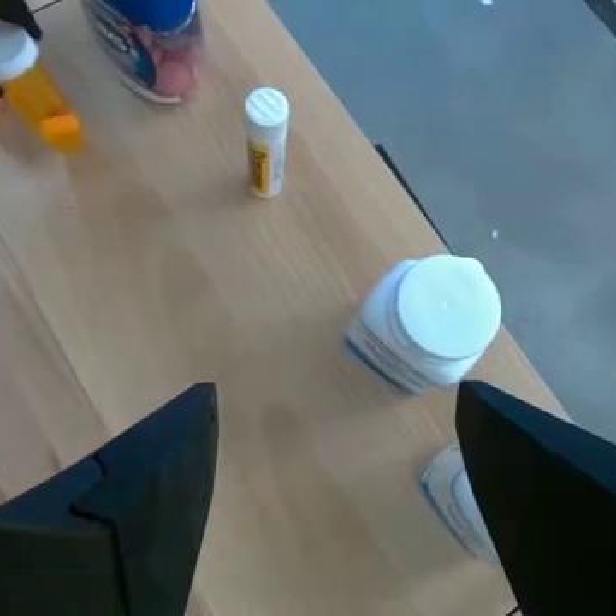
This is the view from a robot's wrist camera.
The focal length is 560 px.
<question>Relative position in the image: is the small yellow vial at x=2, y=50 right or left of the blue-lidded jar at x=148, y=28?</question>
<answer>left</answer>
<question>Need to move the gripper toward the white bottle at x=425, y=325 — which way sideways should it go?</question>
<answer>right</answer>
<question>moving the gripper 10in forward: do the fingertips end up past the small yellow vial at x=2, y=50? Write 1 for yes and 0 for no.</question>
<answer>1</answer>
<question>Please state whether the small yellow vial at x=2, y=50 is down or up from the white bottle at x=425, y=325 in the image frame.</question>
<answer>up</answer>
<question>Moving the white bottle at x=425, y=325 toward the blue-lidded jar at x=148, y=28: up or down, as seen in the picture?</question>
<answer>up</answer>
